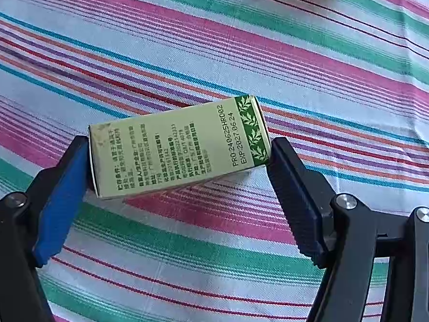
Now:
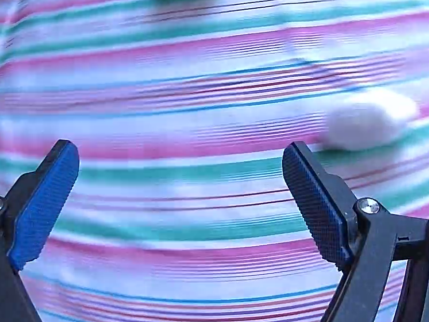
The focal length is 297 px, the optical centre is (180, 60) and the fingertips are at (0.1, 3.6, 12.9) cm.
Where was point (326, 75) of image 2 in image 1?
out of view
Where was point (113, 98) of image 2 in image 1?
[146, 87]
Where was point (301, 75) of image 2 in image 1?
[406, 155]
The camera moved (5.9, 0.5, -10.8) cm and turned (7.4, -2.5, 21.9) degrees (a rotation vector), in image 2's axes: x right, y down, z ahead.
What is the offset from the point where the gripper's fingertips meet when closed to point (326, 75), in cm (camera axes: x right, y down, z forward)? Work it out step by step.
In image 1: out of view, so can't triangulate
Estimated depth ~ 22.8 cm
Right of the camera ~ 12.3 cm
Down from the camera ~ 1.2 cm
From the fingertips = (right, down, depth) - fingertips = (12.3, 1.2, 22.8) - (0.1, 3.6, 12.9) = (12.2, -2.4, 9.9) cm
Between the fingers? no
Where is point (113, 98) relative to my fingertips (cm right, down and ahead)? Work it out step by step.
In image 1: (146, 87)
Lens distortion: small
With the camera's turn undone = (146, 87) rotated by (-7.4, 2.5, -21.9) degrees = (178, 134)
Disparity in x = 178 - 113 = 65 px
Pixels from centre = 178 - 180 = -2 px
Depth = (focal length * move right - pixels from centre * move ahead) / disparity = (297 * 5.9 - (-2) * (-10.8)) / 65 = (1752.3 - 21.6) / 65 = 1730.7 / 65 = 26.6 cm
Right of the camera = (x - centre x) * depth / focal length = (113 - 180) * 26.6 / 297 = -6.0 cm
Down from the camera = (y - centre y) * depth / focal length = (98 - 60) * 26.6 / 297 = 3.4 cm
From the fingertips = (right, down, depth) - fingertips = (-6.0, 3.4, 26.6) - (0.1, 3.6, 12.9) = (-6.1, -0.2, 13.7) cm
Between the fingers? no
